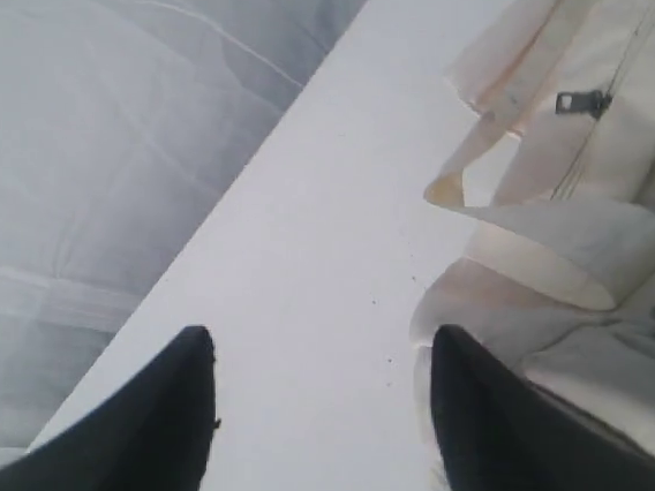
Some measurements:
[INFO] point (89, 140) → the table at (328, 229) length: 21.3 cm.
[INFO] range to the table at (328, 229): 40.9 cm.
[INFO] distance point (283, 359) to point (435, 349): 30.7 cm.
